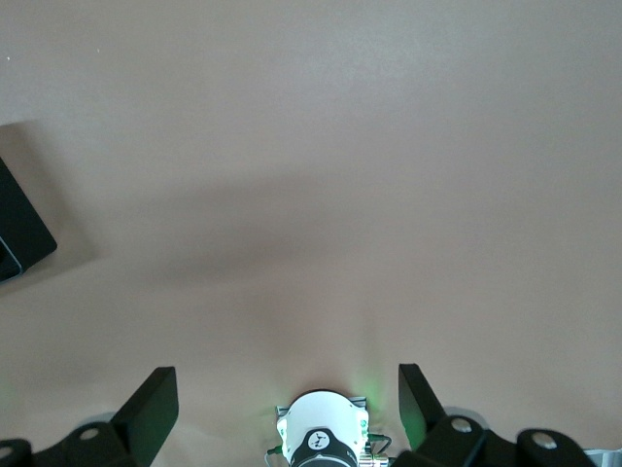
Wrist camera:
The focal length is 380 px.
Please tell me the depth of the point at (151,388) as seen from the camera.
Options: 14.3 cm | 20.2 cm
14.3 cm

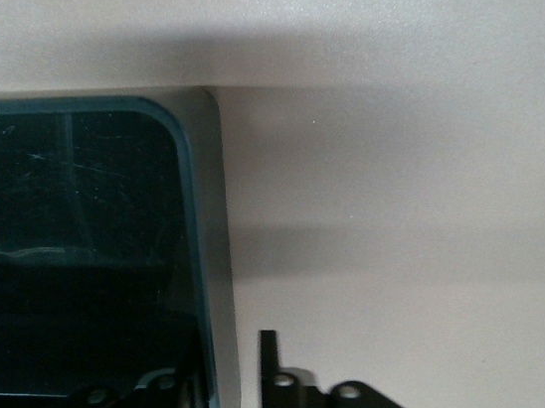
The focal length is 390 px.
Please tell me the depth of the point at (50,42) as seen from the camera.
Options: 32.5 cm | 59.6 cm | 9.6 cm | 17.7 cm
17.7 cm

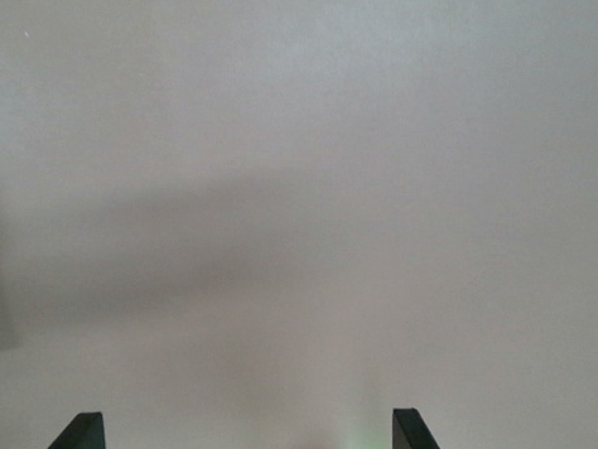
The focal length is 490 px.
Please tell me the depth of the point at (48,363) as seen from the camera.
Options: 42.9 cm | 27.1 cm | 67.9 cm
67.9 cm

